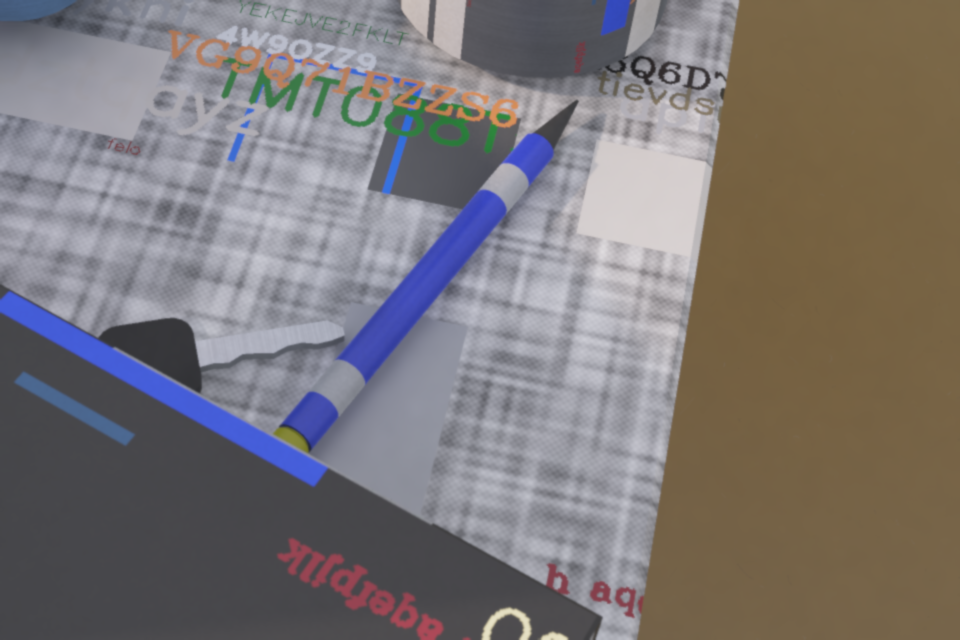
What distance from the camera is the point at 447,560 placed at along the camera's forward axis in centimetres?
25.4

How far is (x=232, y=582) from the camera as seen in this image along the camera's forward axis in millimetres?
250

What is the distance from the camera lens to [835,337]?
114.8cm

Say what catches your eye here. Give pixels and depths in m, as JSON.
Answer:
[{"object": "key", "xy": [197, 357], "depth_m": 0.365}]

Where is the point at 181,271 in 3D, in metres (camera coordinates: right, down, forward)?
(-0.069, -0.011, 0.382)

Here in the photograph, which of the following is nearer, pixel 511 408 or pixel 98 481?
pixel 98 481

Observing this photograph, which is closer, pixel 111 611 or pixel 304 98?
pixel 111 611

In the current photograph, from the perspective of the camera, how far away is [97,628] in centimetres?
24.4

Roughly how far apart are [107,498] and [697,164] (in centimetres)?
20.4

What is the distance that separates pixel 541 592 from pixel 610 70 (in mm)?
208

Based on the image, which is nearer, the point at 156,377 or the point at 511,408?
the point at 156,377

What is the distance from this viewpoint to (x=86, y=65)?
416mm

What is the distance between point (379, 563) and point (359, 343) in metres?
0.116

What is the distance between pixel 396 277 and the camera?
1.265 ft

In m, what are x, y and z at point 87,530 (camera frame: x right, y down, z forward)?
(-0.060, 0.032, 0.253)

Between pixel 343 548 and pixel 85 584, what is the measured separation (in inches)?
1.53

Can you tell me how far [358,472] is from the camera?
355 millimetres

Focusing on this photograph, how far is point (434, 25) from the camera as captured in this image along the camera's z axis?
1.366 ft
